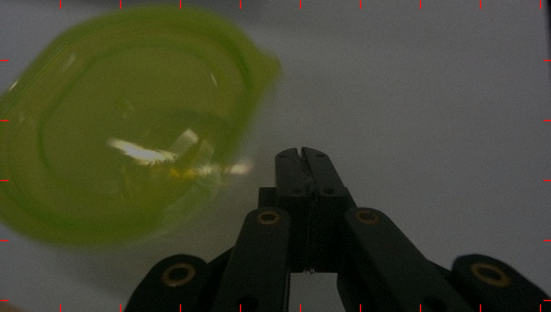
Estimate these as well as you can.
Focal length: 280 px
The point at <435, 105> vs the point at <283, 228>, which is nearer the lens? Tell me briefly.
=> I'd say the point at <283, 228>.
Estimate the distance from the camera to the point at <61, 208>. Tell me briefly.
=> Roughly 15.6 cm.
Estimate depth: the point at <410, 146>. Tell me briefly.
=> 15.7 cm from the camera.
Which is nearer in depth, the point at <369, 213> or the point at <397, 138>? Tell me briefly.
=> The point at <369, 213>, by the look of it.
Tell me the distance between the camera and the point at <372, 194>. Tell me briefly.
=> 14.8 cm, roughly.
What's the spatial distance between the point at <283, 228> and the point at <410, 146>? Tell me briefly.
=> Just about 11.7 cm.
